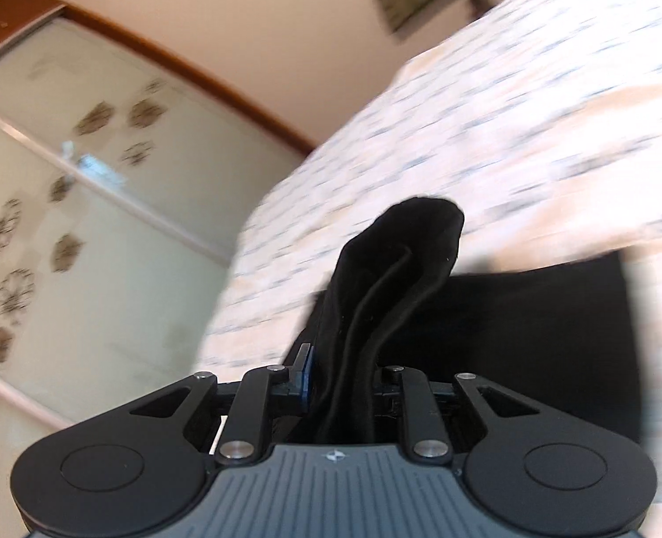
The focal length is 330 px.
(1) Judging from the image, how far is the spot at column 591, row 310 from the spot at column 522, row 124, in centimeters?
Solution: 20.0 cm.
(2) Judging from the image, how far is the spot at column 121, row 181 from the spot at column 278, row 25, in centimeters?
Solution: 89.6 cm.
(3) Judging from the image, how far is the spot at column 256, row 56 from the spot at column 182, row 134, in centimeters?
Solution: 49.1 cm.
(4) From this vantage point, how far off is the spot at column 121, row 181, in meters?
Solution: 1.019 m.
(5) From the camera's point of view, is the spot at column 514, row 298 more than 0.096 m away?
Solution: Yes.
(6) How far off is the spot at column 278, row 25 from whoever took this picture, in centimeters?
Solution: 111.9 cm.
